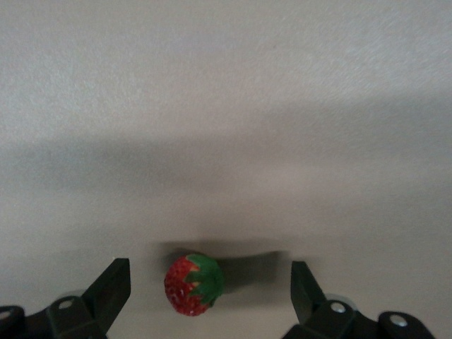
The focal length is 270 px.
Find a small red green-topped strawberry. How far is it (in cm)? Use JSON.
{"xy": [193, 279], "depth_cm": 14.1}
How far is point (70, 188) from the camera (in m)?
0.159
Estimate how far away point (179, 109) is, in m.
0.144
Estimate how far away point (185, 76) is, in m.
0.140
